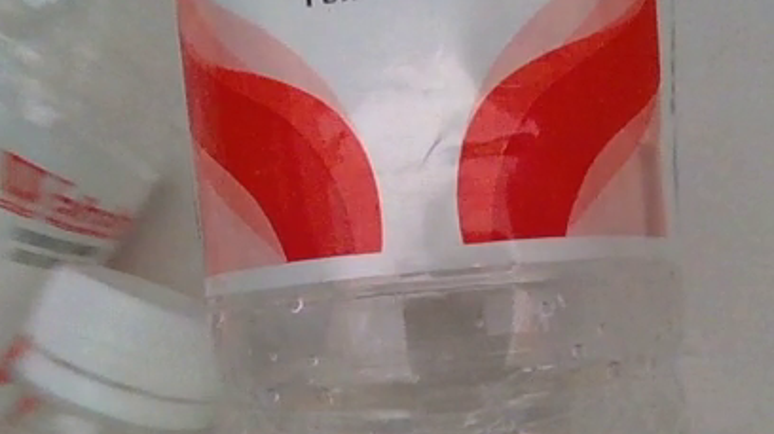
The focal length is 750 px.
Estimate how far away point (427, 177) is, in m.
0.077
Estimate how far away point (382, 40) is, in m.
0.074
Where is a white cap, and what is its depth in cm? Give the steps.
Position in the image: (114, 345)
Edges: (103, 413), (150, 283)
Apparent size = √((150 - 103)² + (413 - 283)²) = 138 px
Physical size ≈ 2.2 cm
Distance from the camera = focal length · physical size / apparent size = 750 · 2.2 / 138 = 12.0 cm
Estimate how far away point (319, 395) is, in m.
0.086
